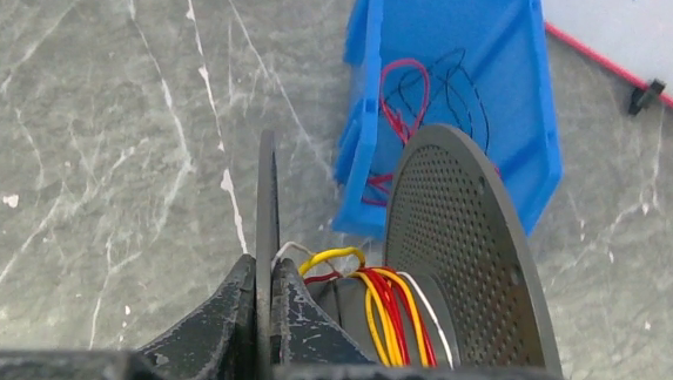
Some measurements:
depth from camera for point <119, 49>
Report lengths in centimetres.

47.7 centimetres

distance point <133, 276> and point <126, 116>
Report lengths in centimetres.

15.1 centimetres

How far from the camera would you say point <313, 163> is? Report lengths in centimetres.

47.1 centimetres

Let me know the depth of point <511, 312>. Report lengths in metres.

0.132 metres

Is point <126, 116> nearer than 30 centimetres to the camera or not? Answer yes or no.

no

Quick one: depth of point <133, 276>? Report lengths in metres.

0.391 metres

